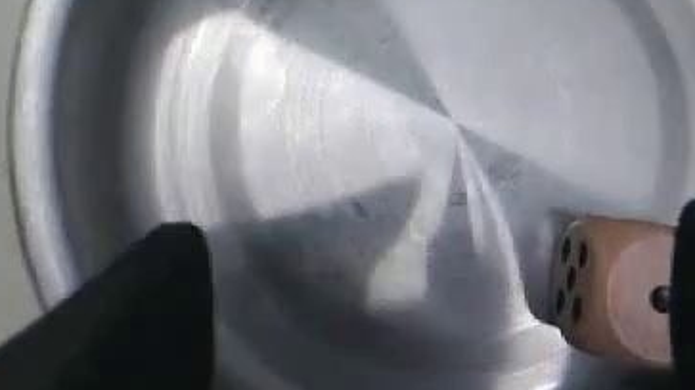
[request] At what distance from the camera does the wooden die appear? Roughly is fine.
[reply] 0.20 m
